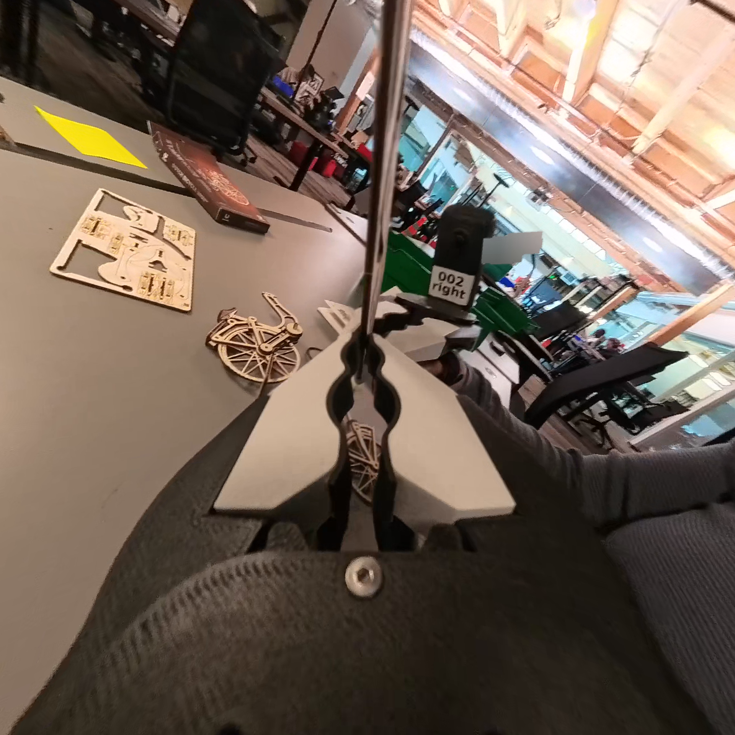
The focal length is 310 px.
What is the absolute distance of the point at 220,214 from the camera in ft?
1.40

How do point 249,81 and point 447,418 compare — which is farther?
point 249,81

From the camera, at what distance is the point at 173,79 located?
1.55m

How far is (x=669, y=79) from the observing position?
140.08 inches

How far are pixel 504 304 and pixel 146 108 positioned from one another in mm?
3426

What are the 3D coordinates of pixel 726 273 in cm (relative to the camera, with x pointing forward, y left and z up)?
(428.3, -498.0, 130.0)

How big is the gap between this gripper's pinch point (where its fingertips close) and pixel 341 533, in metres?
0.15

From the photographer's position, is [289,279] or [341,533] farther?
[289,279]

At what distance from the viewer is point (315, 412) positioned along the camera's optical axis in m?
0.09

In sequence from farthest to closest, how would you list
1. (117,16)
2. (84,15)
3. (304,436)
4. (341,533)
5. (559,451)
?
(84,15) → (117,16) → (559,451) → (341,533) → (304,436)

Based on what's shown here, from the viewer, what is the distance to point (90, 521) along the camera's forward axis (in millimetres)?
145

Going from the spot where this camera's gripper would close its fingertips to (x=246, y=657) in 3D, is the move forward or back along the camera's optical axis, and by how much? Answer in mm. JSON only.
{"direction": "back", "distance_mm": 110}

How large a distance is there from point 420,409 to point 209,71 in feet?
7.69

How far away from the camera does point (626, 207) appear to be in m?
4.82

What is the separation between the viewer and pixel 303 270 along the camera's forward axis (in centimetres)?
50.3

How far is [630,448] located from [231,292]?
6479mm

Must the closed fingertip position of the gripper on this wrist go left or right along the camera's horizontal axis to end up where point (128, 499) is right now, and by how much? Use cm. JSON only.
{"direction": "left", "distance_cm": 12.4}

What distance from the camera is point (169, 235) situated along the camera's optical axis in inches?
13.24

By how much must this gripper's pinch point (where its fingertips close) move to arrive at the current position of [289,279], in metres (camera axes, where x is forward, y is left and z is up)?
(0.293, 0.113, 0.112)

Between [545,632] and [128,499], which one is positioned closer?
[545,632]

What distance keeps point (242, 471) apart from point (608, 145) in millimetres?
6759

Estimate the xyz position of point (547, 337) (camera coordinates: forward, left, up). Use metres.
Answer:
(2.149, -1.255, 0.212)

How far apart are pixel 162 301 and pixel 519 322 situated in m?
1.41

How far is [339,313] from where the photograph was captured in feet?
1.42

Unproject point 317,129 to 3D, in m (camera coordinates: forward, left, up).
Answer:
(3.064, 0.496, 2.364)

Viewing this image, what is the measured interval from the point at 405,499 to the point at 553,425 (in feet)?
13.41

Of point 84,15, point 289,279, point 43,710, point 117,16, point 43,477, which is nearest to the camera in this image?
point 43,710
